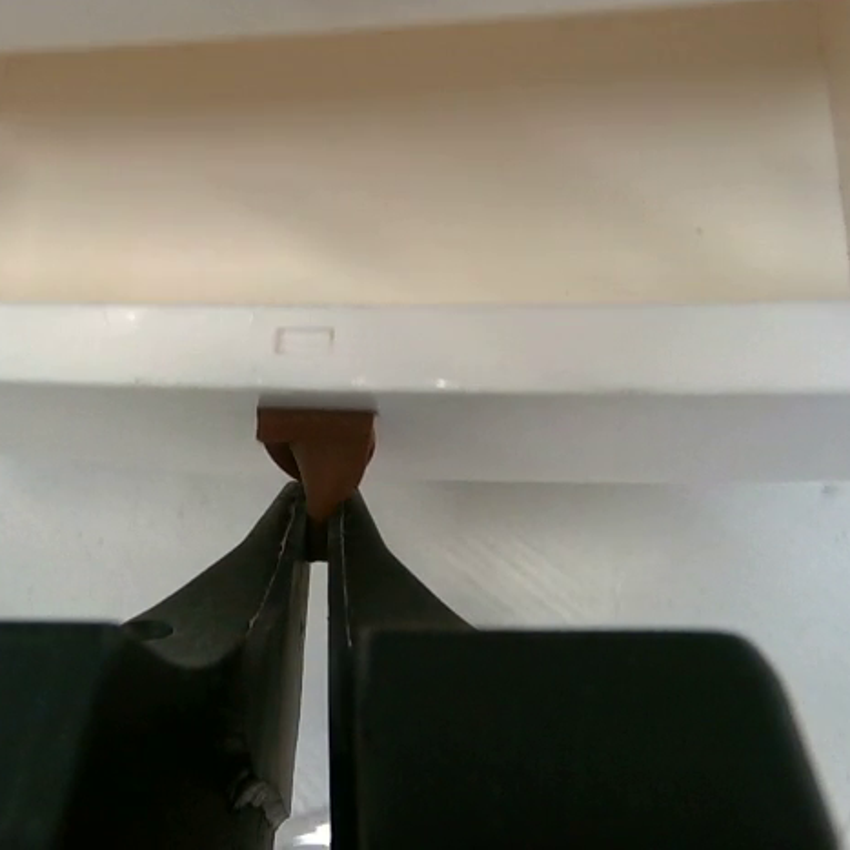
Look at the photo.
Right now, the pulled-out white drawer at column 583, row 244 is 10.1 cm from the gripper tips.
